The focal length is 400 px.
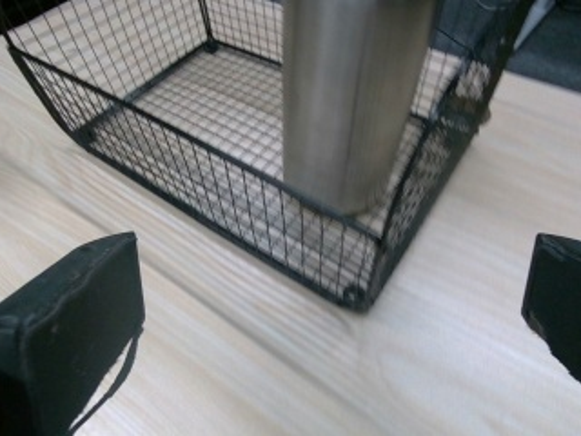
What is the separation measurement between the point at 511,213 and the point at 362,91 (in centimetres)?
18.0

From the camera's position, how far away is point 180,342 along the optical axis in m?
0.26

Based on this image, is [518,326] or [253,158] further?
[253,158]

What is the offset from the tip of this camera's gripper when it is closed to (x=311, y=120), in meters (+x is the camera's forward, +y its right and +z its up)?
(0.129, 0.002, 0.066)

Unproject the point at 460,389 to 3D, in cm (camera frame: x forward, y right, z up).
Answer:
(23.8, 10.4, -10.5)

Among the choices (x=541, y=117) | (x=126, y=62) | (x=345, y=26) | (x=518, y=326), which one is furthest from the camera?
(x=126, y=62)

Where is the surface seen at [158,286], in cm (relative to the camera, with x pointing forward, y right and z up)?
(28.8, -9.6, -5.0)

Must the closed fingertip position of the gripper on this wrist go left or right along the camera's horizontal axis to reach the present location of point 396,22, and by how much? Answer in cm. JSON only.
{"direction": "right", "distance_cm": 4.1}

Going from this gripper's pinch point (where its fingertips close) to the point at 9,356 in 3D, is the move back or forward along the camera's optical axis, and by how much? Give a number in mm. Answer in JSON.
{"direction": "back", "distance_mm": 59}

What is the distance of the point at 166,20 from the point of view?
0.51 metres

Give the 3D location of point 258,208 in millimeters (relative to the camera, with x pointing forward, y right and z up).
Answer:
(322, -26, 8)

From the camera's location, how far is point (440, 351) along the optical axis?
252 millimetres

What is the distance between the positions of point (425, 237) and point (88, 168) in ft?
0.99

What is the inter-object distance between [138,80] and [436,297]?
0.38 m

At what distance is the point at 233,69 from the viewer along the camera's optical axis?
0.44 m

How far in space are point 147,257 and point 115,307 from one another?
24.2cm

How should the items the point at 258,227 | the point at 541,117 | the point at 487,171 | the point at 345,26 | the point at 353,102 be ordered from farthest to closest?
the point at 541,117 → the point at 487,171 → the point at 258,227 → the point at 353,102 → the point at 345,26

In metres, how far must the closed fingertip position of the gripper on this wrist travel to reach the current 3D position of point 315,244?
0.19

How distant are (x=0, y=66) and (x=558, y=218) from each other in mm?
604

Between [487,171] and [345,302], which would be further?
[487,171]

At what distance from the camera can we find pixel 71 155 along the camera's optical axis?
373 millimetres

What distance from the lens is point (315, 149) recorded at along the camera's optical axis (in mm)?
258

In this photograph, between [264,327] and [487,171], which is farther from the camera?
[487,171]

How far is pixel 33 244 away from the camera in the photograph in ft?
1.04

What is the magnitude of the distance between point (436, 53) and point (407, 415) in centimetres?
38.7

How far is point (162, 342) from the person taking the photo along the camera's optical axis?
0.26 metres

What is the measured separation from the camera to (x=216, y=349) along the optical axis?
260 millimetres
